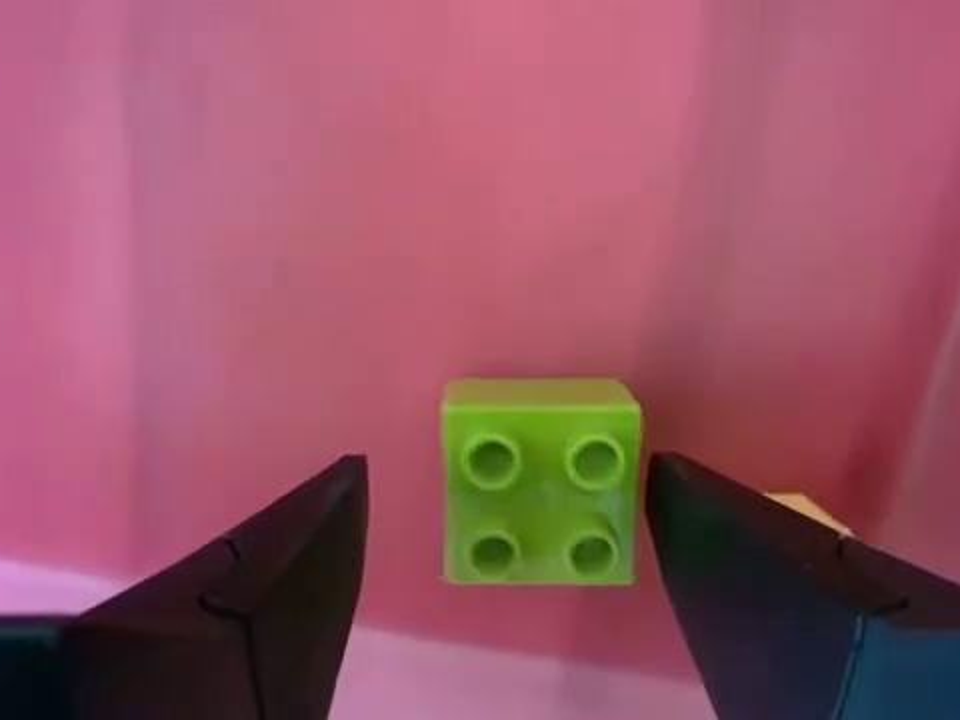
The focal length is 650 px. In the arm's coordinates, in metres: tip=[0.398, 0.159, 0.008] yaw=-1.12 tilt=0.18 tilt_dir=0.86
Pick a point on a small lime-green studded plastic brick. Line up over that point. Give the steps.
Small lime-green studded plastic brick: pixel (543, 437)
Going straight down, the gripper lands at: (513, 478)
Gap right in the image ≈ 0.005 m
Gap up in the image ≈ 0.008 m
Image right, in the arm's axes = (cos(yaw), sin(yaw)) = (cos(-1.12), sin(-1.12)) = (0.436, -0.900)
Image up, in the arm's axes = (-sin(yaw), cos(yaw)) = (0.900, 0.436)
Move = gap right · image right + gap up · image up = 0.005 · (0.436, -0.900) + 0.008 · (0.900, 0.436) = (0.009, -0.001) m
New position = tip + move = (0.398, 0.159) + (0.009, -0.001) = (0.407, 0.158) m
Length of the move = √(0.009² + (-0.001)²) = 0.009 m
Lined up already (within 0.02 m)? 0.009 < 0.02, so yes
